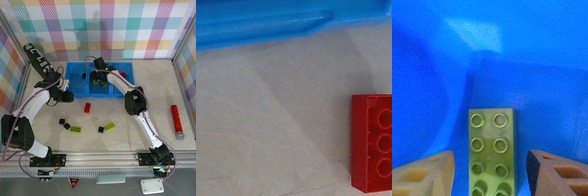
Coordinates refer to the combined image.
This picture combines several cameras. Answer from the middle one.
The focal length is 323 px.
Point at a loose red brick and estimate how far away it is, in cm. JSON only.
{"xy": [379, 142], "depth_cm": 21.1}
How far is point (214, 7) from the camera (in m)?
0.142
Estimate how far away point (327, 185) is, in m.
0.225
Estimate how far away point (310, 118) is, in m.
0.217
